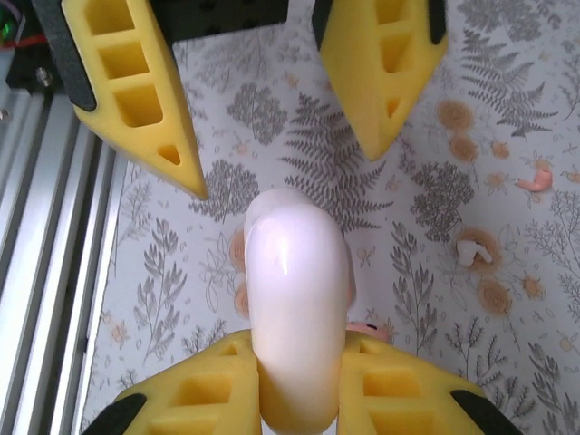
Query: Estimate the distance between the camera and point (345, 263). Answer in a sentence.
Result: In this image, the depth of point (345, 263) is roughly 73 mm.
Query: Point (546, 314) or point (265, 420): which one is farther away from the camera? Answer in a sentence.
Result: Of the two, point (546, 314) and point (265, 420), the farther is point (546, 314).
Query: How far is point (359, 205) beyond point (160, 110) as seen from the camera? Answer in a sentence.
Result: Taking point (160, 110) as the reference, point (359, 205) is farther away by 213 mm.
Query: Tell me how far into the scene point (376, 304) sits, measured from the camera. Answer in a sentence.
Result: Point (376, 304) appears at a camera distance of 283 mm.
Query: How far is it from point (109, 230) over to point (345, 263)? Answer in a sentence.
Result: Point (109, 230) and point (345, 263) sit about 272 mm from each other.
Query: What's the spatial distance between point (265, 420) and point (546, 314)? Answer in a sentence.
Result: A straight line from point (265, 420) to point (546, 314) would be 305 mm long.
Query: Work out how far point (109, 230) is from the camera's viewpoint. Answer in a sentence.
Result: The depth at point (109, 230) is 291 mm.
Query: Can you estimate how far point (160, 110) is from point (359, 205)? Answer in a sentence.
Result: A straight line from point (359, 205) to point (160, 110) would be 236 mm long.
